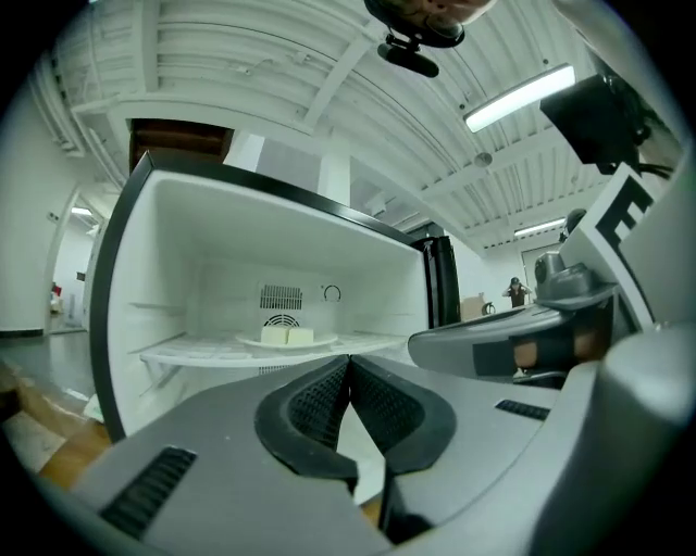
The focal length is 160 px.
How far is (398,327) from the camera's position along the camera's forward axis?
1.288 feet

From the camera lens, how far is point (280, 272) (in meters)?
0.43

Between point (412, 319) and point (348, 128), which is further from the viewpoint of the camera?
point (348, 128)

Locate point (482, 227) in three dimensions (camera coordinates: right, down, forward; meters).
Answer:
(4.151, -1.568, 4.163)

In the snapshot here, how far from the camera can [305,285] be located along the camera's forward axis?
46.6 centimetres

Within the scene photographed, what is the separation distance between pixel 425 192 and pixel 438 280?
3.58 metres

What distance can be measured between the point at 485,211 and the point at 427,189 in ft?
7.01

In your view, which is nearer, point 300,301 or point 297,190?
point 297,190

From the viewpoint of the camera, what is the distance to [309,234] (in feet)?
0.95

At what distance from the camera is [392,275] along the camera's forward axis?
428 millimetres

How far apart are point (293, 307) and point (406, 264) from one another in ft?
1.06

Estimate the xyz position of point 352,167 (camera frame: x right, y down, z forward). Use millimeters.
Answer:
(69, -1732, 2297)

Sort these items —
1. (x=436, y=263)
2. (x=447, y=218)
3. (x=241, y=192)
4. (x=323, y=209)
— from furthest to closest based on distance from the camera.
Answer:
(x=447, y=218), (x=436, y=263), (x=323, y=209), (x=241, y=192)

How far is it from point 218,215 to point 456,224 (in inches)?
209.42

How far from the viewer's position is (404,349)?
1.157 ft

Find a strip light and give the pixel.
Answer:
(521, 97)

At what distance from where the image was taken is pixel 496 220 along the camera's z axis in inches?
147.78

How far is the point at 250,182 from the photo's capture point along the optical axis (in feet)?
0.62
